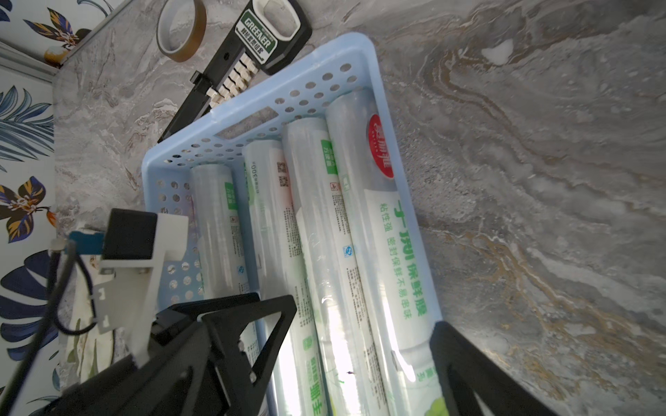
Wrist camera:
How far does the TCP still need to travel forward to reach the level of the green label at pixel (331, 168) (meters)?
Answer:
0.138 m
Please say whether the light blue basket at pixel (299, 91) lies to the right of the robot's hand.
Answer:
no
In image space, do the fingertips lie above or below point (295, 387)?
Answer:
above
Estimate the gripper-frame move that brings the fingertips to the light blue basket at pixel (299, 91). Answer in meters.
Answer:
0.022 m to the left; 0.080 m up; 0.142 m forward
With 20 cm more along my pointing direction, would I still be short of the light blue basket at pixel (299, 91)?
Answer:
no
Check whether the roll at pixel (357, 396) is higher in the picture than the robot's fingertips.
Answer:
no
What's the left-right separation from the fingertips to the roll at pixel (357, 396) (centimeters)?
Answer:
2.5 cm to the right
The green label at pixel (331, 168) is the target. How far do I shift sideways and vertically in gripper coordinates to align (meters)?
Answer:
0.005 m to the right; 0.022 m up
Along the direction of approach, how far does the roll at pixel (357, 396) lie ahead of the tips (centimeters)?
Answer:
4.0 cm
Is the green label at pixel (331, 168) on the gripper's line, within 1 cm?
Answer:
no
